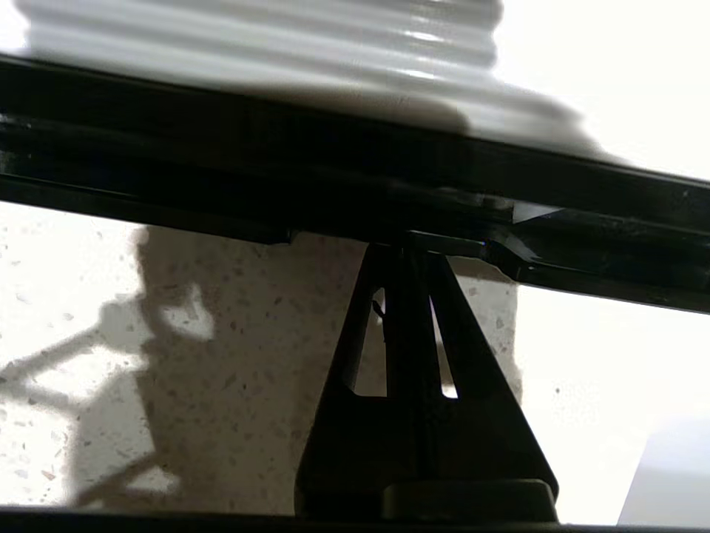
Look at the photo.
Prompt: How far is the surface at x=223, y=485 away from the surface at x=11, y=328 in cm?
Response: 8.6

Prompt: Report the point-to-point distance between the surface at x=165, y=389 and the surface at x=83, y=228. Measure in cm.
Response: 5.7

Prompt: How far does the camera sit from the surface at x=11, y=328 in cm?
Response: 14.8

